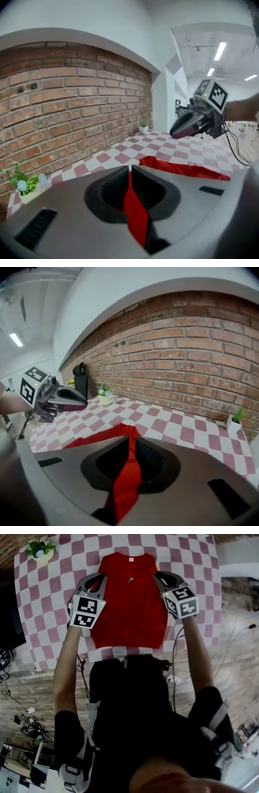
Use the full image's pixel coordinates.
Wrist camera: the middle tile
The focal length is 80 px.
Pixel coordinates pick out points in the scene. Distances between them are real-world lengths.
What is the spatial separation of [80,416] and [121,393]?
387mm

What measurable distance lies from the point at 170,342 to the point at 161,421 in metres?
0.416

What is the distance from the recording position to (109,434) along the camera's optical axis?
0.320 metres

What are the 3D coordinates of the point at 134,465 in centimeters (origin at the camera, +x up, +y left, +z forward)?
(-22.0, -1.4, 19.1)

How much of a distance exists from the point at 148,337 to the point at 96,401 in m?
0.645

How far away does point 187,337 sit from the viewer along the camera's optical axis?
262 mm

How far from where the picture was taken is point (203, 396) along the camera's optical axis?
0.308 metres

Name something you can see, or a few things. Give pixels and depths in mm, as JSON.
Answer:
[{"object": "brick wall", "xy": [200, 368], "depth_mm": 280}]

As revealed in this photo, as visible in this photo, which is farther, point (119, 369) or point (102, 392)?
point (119, 369)

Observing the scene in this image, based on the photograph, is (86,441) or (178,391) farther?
(178,391)

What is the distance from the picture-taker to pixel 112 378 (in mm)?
710

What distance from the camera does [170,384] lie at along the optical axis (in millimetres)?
406

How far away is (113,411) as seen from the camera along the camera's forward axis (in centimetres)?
50.1

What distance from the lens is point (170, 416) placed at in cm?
38.8

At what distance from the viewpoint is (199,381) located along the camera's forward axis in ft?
0.984

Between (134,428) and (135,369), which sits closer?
(134,428)

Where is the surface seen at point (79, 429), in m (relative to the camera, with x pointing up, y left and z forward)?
(-0.182, 0.282, 0.361)

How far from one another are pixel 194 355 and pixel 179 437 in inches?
15.23
